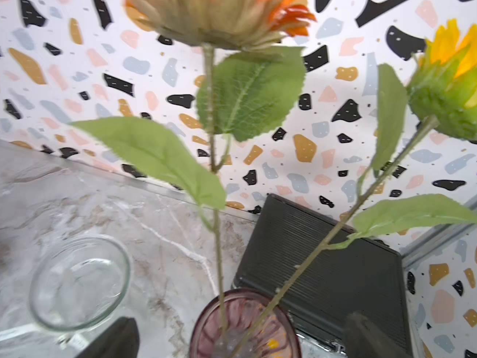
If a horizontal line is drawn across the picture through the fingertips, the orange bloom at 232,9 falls above it.
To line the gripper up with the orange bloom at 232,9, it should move 0.7cm left and 10.7cm up.
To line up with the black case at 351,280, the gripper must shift right.
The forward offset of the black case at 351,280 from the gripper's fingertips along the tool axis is 26.5cm.
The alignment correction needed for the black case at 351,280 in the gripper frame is 19.2cm right and 24.5cm down.
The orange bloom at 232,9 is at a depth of 12.1cm.
